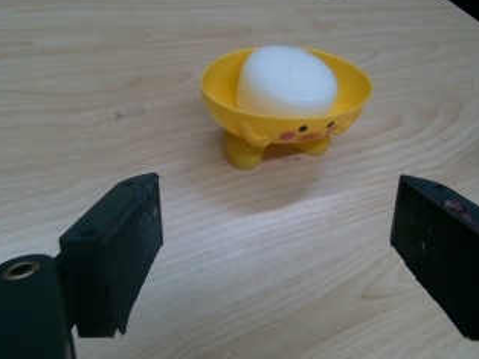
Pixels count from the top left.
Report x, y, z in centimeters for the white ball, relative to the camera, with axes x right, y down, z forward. 2.6, -5.4, 20.3
